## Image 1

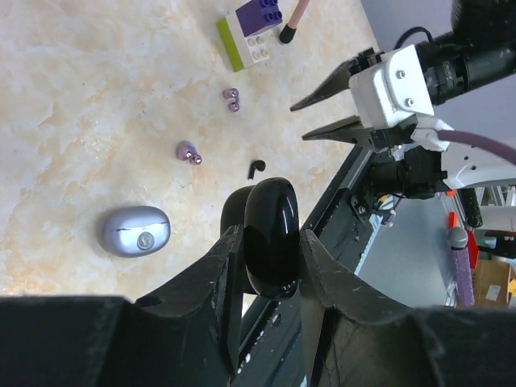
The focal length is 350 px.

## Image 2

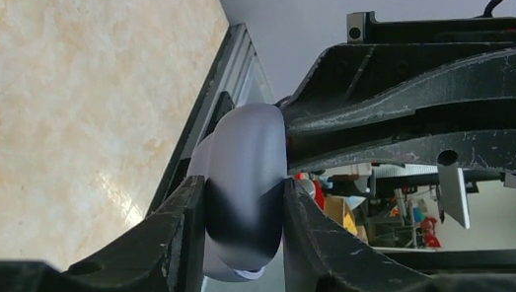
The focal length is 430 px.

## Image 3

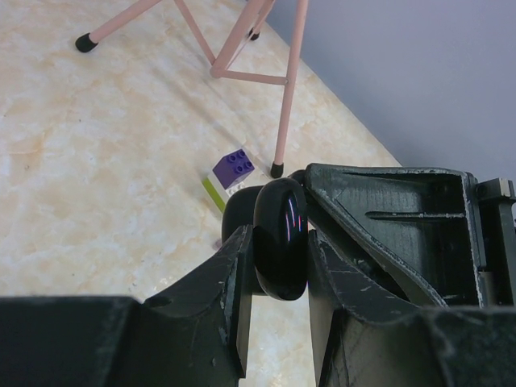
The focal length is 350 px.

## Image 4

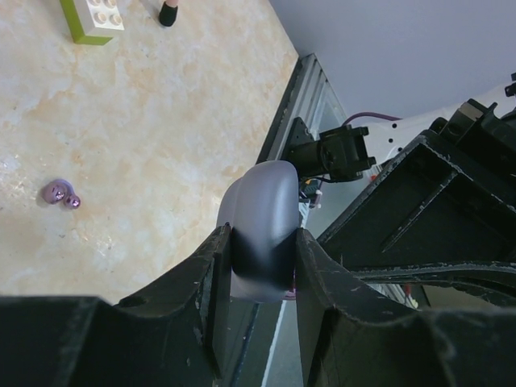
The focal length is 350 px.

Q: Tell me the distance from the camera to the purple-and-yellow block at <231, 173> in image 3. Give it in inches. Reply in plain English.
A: The distance between the lens and the purple-and-yellow block at <231, 173> in image 3 is 17.1 inches.
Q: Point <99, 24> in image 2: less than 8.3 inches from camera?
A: Nope
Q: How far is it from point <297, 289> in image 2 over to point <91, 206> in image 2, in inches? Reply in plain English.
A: The segment joining point <297, 289> in image 2 and point <91, 206> in image 2 has a length of 14.9 inches.
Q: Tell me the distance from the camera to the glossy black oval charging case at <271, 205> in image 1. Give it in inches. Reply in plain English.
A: The estimated depth of the glossy black oval charging case at <271, 205> in image 1 from the camera is 5.6 inches.
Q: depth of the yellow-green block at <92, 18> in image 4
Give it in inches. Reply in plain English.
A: The yellow-green block at <92, 18> in image 4 has a depth from the camera of 12.4 inches.
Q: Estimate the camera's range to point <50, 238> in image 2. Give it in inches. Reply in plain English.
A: Point <50, 238> in image 2 has a depth from the camera of 14.5 inches.
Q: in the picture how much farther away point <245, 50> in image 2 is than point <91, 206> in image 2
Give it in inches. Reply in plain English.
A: Taking point <91, 206> in image 2 as the reference, point <245, 50> in image 2 is farther away by 18.0 inches.
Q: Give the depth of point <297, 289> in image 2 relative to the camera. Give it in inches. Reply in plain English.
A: Point <297, 289> in image 2 lies at roughly 3.4 inches from the camera.
